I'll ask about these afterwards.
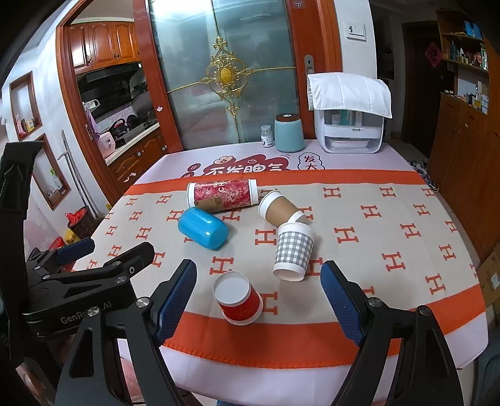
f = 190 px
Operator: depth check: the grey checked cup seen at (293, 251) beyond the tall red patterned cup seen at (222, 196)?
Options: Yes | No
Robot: No
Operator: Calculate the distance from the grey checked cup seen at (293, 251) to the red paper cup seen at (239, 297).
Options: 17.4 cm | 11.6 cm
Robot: 11.6 cm
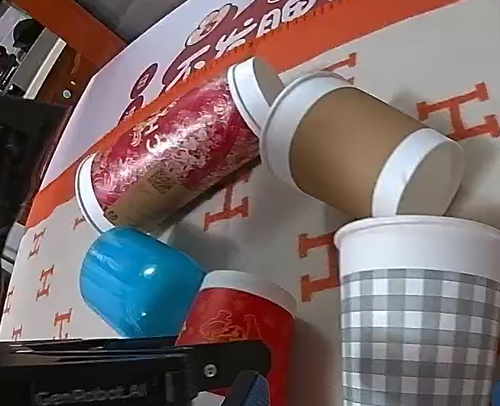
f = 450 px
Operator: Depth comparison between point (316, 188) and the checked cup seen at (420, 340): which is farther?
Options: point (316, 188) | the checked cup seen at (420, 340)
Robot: point (316, 188)
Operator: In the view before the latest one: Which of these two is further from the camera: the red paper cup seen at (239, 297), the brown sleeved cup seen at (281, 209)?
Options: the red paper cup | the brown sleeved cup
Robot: the brown sleeved cup
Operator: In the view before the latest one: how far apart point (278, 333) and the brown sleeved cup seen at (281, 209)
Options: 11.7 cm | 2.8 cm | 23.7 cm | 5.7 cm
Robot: 23.7 cm
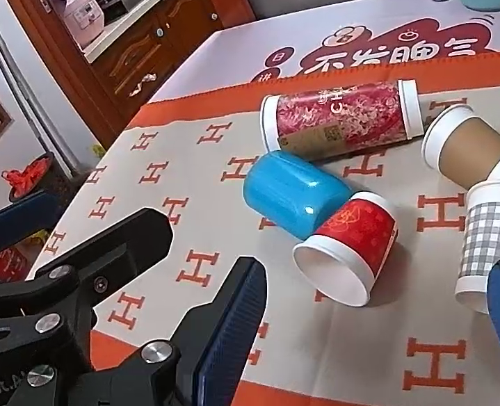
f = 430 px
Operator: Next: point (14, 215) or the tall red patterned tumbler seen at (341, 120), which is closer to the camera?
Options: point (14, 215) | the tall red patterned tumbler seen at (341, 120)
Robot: point (14, 215)
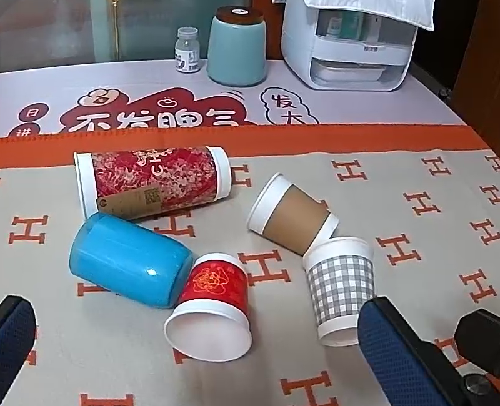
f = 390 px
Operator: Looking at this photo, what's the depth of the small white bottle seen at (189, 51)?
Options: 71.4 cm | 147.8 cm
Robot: 71.4 cm
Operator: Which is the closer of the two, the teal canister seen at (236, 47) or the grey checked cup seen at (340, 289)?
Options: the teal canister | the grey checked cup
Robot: the grey checked cup
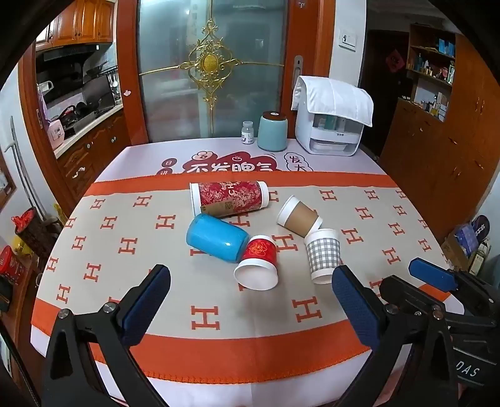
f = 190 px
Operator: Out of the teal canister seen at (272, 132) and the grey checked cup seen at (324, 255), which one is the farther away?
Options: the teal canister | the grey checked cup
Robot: the teal canister
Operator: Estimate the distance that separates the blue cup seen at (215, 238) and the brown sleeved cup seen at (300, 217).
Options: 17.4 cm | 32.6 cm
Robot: 17.4 cm
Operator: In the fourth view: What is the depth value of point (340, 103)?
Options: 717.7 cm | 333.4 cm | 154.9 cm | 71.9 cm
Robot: 71.9 cm
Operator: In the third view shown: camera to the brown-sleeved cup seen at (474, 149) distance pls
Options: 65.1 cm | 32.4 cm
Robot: 32.4 cm
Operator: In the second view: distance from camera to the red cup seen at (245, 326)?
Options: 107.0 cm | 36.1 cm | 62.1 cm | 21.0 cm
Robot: 21.0 cm
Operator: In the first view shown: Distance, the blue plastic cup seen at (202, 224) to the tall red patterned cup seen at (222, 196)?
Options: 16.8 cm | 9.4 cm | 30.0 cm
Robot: 9.4 cm
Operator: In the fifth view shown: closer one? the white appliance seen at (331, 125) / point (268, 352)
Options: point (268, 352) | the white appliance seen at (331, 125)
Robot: point (268, 352)
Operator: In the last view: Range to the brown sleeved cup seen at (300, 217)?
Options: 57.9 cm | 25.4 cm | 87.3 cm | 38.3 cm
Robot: 38.3 cm
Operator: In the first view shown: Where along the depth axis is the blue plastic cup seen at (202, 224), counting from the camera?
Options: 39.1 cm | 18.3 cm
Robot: 39.1 cm
